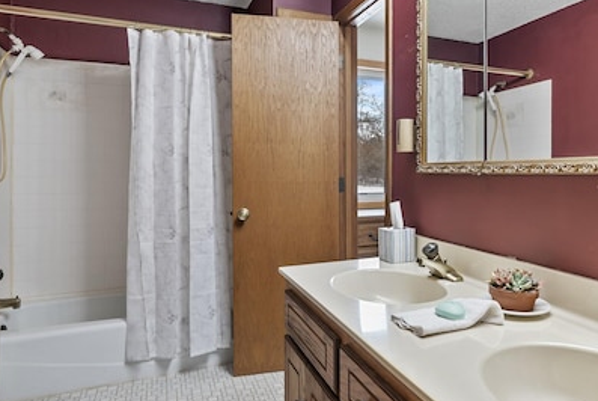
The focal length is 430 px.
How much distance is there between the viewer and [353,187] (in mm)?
2594

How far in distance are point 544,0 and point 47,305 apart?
3265 mm

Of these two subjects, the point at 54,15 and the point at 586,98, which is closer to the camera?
the point at 586,98

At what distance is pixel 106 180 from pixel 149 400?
158 centimetres

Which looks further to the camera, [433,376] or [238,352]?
[238,352]

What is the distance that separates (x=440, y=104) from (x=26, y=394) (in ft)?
8.21

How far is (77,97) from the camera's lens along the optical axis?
10.4 ft

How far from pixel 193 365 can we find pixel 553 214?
7.40 ft

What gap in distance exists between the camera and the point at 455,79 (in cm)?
147

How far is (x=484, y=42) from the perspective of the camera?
51.6 inches

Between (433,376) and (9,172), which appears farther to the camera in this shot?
(9,172)

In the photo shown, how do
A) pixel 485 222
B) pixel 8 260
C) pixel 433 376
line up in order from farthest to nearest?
pixel 8 260, pixel 485 222, pixel 433 376

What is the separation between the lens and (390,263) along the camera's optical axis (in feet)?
5.43

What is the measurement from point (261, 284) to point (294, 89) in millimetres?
1125

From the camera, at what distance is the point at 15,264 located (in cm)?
309

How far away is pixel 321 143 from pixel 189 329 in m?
1.33

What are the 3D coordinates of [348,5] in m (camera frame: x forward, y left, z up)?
(2.35, -0.29, 1.11)

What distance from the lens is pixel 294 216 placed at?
2.50 metres

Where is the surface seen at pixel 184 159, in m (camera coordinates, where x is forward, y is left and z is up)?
(2.61, 0.65, 0.25)

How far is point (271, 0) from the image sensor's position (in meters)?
2.63

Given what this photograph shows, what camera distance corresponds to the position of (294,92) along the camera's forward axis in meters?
2.46

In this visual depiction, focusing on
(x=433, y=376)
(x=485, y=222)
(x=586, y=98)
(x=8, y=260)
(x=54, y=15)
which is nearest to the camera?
(x=433, y=376)

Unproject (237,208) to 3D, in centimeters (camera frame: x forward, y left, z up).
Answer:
(243, 32, -4)
